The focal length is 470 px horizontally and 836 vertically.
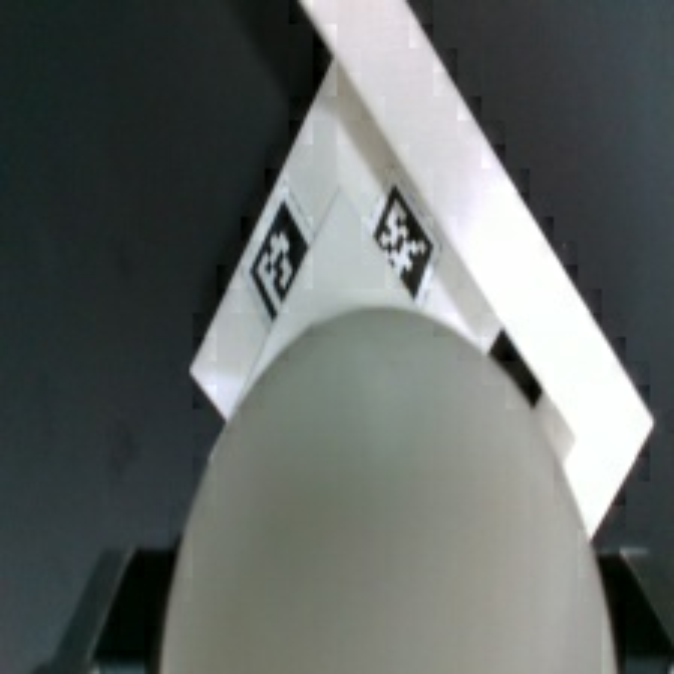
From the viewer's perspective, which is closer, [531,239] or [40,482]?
[531,239]

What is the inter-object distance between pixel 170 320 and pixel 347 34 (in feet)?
0.317

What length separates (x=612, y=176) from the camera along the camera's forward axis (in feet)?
0.607

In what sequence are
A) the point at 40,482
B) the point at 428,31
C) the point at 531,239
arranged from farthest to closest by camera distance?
the point at 40,482 → the point at 428,31 → the point at 531,239

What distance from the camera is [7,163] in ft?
0.593

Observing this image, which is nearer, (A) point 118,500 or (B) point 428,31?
(B) point 428,31

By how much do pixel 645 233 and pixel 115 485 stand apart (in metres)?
0.223

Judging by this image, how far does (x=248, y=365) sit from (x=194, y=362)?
0.94 inches

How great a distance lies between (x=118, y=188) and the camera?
18.3 centimetres

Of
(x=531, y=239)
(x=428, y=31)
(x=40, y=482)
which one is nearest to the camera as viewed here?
(x=531, y=239)

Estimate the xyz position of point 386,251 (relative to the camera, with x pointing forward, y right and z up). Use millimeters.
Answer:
(170, 16, 16)

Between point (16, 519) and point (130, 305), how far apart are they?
0.247ft

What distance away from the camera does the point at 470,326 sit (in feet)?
0.589

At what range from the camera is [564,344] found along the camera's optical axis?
162 mm

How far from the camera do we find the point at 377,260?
4.92 inches

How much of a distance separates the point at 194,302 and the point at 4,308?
0.075 meters

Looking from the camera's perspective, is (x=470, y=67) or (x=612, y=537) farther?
(x=612, y=537)

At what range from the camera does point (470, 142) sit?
0.151 m

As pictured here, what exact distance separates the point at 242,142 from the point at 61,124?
0.221ft

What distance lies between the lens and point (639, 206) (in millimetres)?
187

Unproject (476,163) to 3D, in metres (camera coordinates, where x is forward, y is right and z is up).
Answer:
(0.152, 0.043, 0.030)

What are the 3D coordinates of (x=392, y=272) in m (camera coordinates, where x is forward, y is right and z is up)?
(0.126, 0.013, 0.009)

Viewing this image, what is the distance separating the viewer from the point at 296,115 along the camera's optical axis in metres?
0.180
